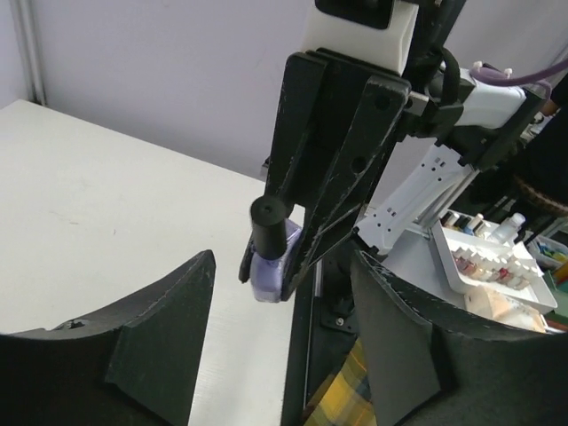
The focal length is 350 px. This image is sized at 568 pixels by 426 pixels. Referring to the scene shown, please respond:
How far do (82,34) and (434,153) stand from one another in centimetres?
73.5

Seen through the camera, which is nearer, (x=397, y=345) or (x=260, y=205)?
(x=397, y=345)

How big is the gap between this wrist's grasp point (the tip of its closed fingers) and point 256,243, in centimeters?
1.5

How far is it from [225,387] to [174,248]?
260 millimetres

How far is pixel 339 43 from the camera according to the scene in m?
0.190

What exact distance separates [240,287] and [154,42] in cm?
52.9

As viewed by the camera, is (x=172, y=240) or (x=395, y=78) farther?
(x=172, y=240)

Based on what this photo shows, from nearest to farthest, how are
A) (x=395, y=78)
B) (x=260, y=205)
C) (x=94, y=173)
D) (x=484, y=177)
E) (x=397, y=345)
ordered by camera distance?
(x=397, y=345) → (x=260, y=205) → (x=395, y=78) → (x=94, y=173) → (x=484, y=177)

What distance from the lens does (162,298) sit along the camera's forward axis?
3.66 inches

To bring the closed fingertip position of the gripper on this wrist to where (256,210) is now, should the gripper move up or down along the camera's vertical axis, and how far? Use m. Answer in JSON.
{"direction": "up", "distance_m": 0.020}

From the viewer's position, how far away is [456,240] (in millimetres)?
864

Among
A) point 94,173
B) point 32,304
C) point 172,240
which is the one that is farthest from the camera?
point 94,173

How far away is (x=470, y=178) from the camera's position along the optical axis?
80.7cm

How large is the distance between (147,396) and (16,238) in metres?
0.615

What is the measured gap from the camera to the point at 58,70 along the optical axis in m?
0.774

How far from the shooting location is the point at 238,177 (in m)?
0.828

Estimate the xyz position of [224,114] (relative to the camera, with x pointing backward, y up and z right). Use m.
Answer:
(-0.801, 0.239, -0.140)

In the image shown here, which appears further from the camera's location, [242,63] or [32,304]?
[242,63]

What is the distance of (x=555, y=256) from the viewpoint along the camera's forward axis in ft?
7.222

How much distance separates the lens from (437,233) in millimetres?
886

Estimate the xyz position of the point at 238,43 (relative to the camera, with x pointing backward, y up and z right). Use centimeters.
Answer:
(-69.8, 35.4, -9.6)

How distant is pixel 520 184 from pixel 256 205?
1969mm

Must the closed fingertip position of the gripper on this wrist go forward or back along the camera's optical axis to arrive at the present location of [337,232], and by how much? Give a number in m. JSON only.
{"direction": "forward", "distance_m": 0.071}

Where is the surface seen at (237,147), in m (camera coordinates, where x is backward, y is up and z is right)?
(-0.853, 0.173, -0.118)

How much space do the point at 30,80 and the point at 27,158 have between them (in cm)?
23.9

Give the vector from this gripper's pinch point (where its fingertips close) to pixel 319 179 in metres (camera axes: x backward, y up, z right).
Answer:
(-0.065, 0.041, 0.022)

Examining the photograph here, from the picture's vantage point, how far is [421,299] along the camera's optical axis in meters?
0.093
